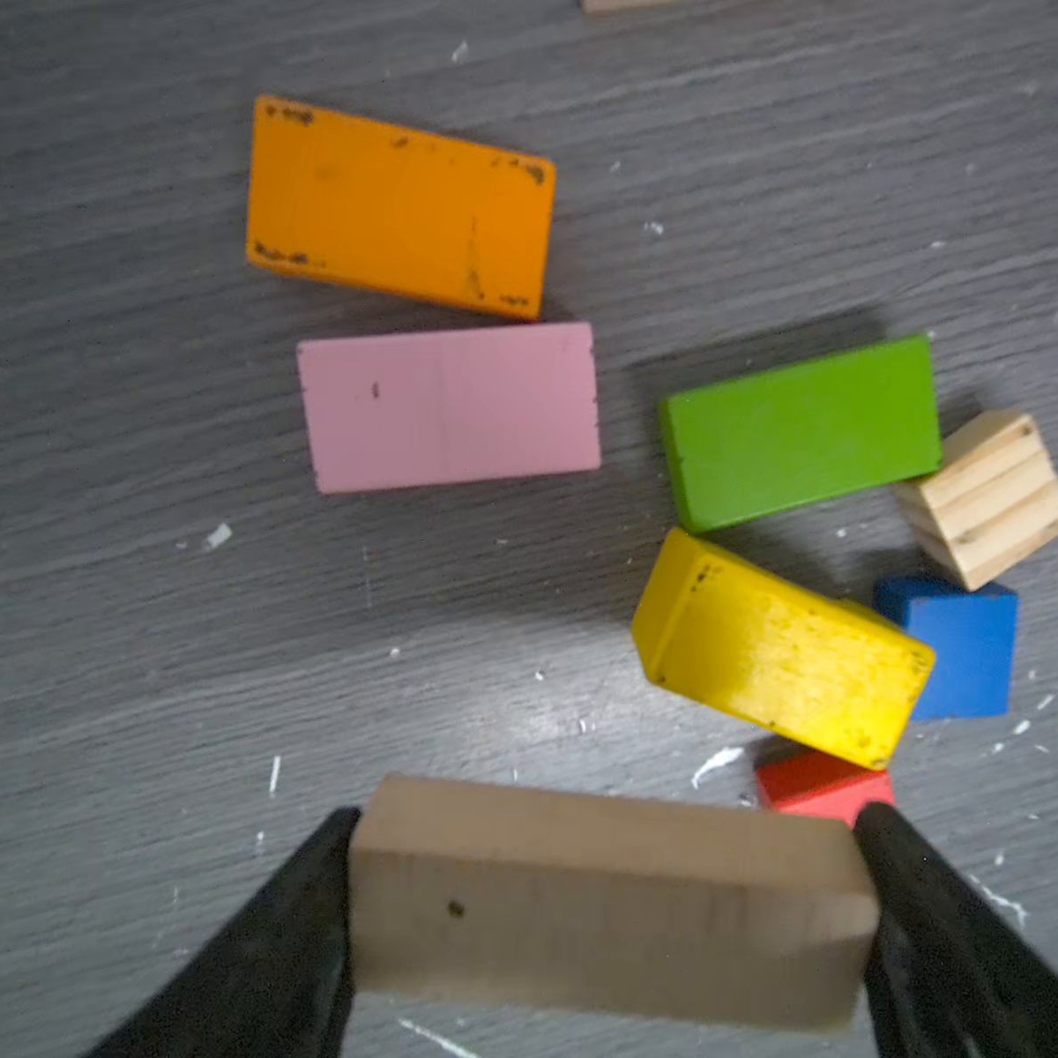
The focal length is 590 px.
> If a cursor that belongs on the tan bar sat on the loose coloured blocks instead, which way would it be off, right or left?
Right.
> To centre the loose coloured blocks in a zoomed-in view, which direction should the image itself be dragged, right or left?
Left.
